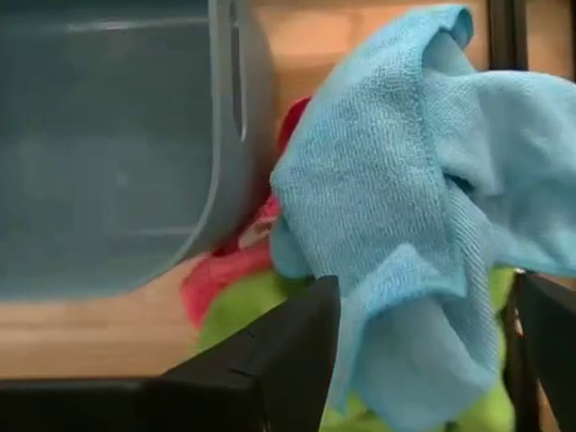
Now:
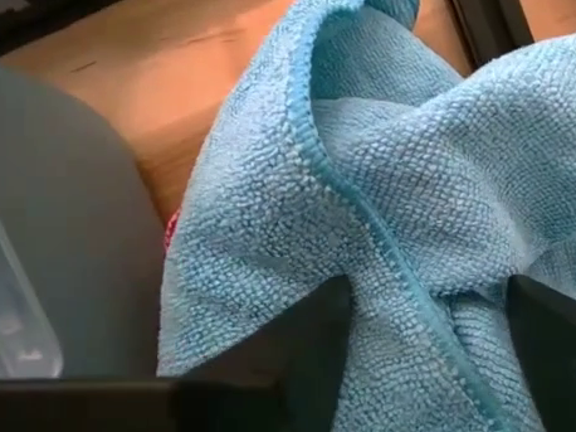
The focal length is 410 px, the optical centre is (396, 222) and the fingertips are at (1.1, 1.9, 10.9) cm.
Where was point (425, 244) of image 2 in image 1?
[448, 140]
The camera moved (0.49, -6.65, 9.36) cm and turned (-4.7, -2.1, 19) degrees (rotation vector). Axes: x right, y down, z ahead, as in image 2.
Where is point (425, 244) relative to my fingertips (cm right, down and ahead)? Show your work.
In image 1: (448, 140)
Lens distortion: small
With the camera's turn undone = (448, 140) rotated by (4.7, 2.1, -19) degrees = (428, 89)
Disparity in y = 89 - 244 = -155 px
Pixels from centre = 89 - 222 = -133 px
Depth = (focal length × move down - pixels from centre × move ahead) / disparity = (410 × (-6.65) - (-133) × 9.36) / (-155) = (-2726.5 - (-1244.88)) / (-155) = -1481.62 / (-155) = 9.6 cm
Right of the camera = (x - centre x) × depth / focal length = (425 - 396) × 9.6 / 410 = 0.7 cm
Down from the camera = (y - centre y) × depth / focal length = (244 - 222) × 9.6 / 410 = 0.5 cm
From the fingertips = (right, down, depth) - fingertips = (0.7, 0.5, 9.6) - (1.1, 1.9, 10.9) = (-0.4, -1.4, -1.3) cm
Between the fingers? maybe
